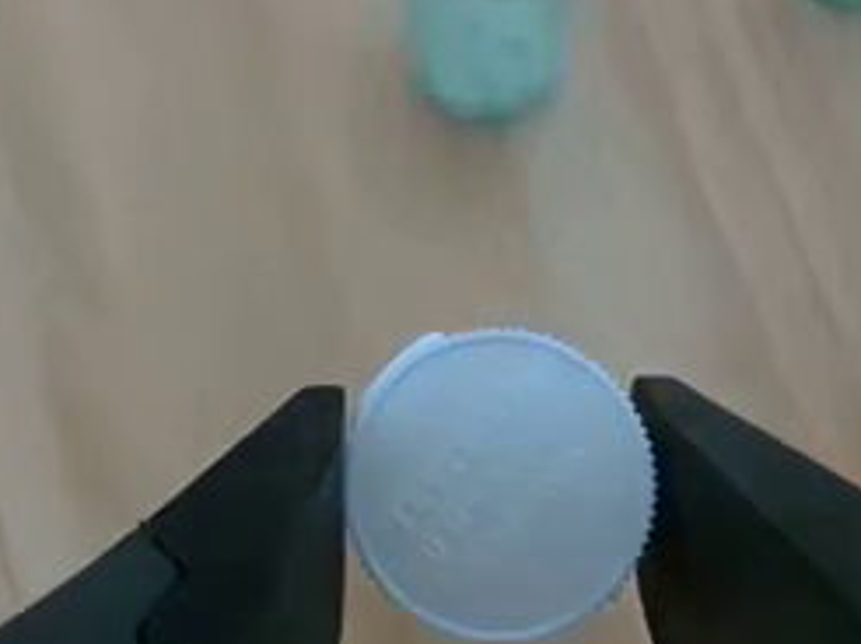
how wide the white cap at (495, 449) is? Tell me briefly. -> Around 2.5 centimetres across.
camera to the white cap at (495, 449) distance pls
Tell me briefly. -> It's roughly 9.5 centimetres from the lens.
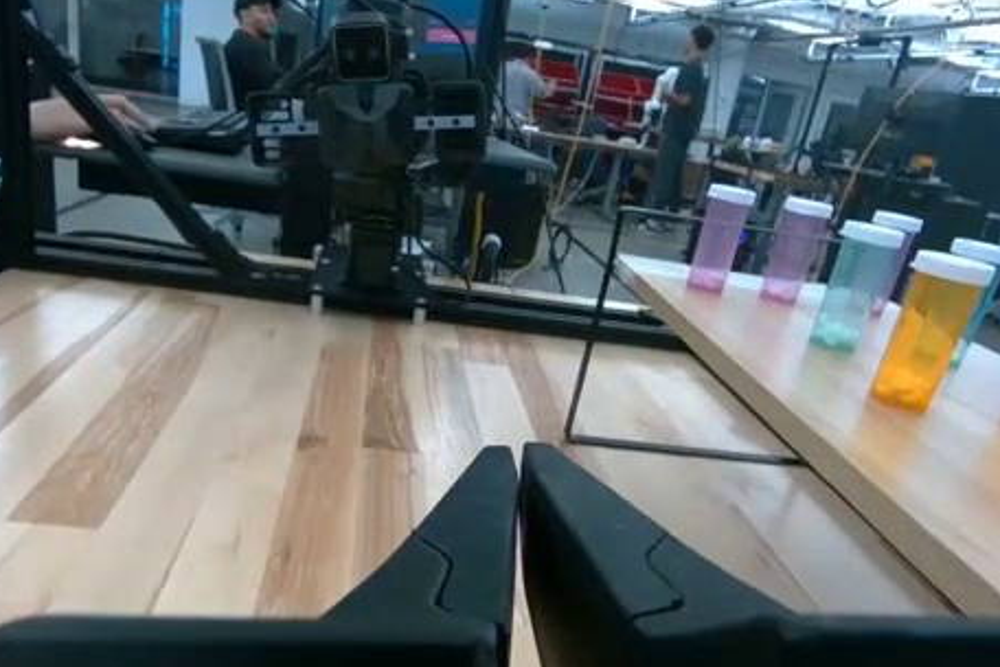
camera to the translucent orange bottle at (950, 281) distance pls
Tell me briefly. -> It's roughly 27.0 centimetres from the lens.
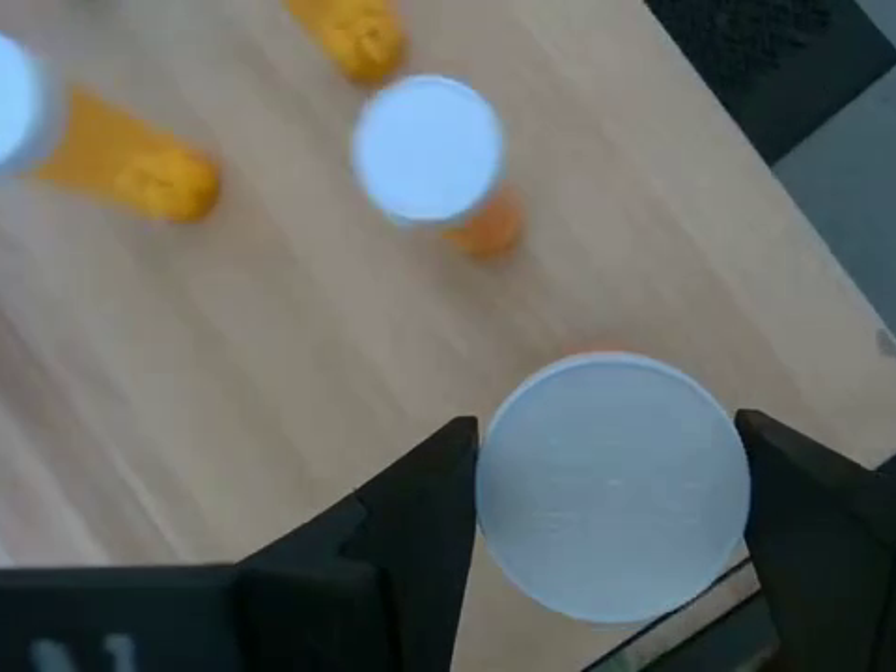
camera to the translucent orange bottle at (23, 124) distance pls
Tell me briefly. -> It's roughly 11.3 centimetres from the lens.
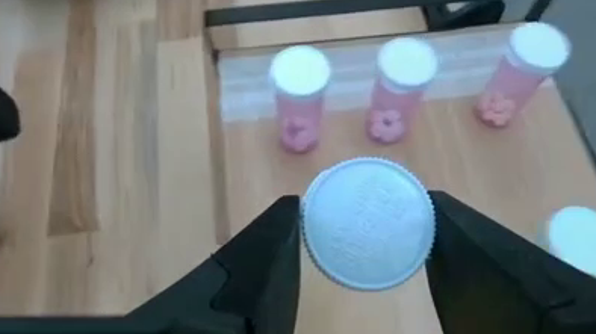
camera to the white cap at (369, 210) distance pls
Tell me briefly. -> It's roughly 9.1 centimetres from the lens.
